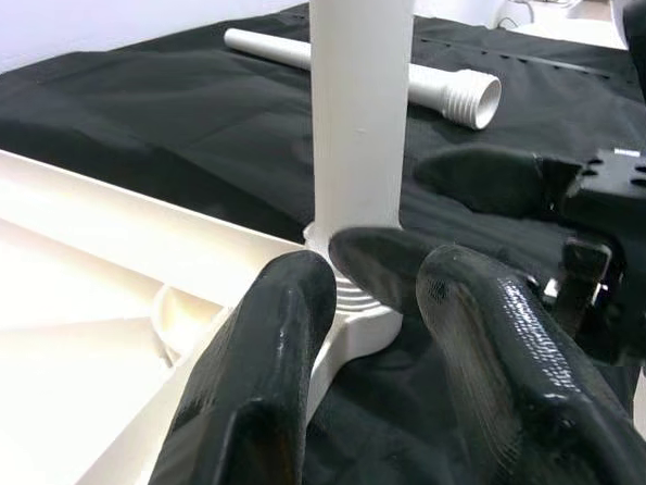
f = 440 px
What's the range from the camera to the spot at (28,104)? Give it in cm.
40.8
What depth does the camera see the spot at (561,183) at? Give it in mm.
156
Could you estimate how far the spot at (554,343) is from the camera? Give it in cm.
6.0
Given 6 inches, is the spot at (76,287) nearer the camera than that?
Nope.
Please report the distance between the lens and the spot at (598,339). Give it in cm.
13.4
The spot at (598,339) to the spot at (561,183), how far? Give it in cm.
5.6
